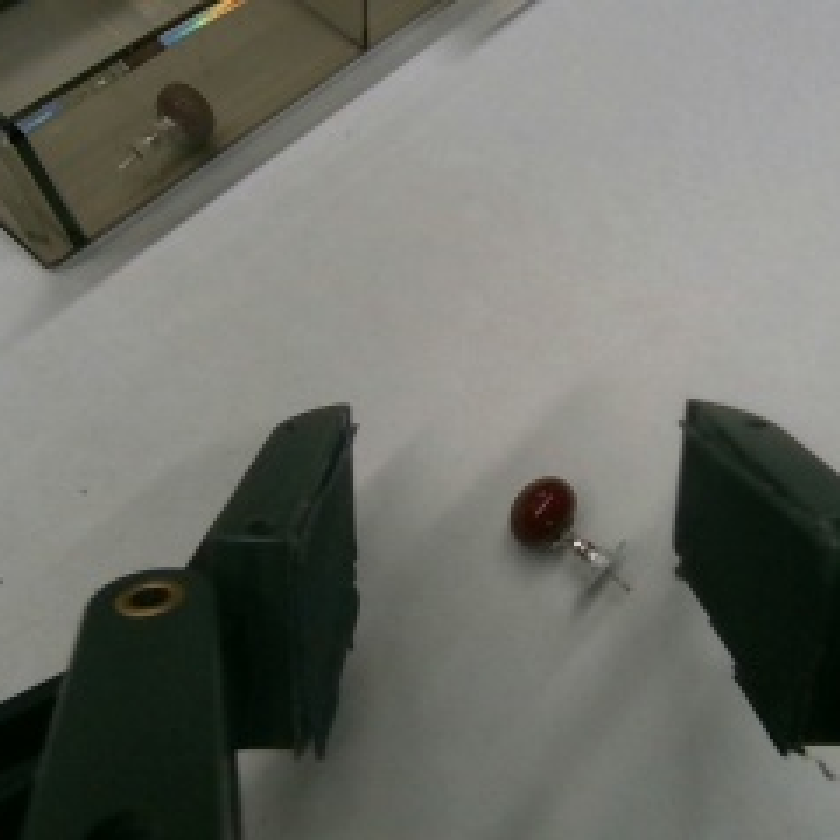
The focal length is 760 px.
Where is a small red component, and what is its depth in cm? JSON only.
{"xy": [544, 512], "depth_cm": 11.2}
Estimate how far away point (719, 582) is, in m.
0.085
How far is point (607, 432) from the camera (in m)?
0.127
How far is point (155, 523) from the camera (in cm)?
11.7
